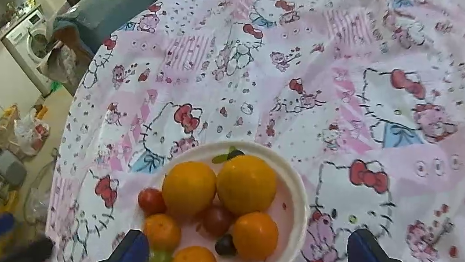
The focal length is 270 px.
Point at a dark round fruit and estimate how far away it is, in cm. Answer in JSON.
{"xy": [218, 218], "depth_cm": 26.7}
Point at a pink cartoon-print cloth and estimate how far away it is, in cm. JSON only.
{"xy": [433, 117], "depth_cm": 26.8}
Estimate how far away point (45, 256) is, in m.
0.129
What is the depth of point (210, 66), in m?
0.460
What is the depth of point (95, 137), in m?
0.404
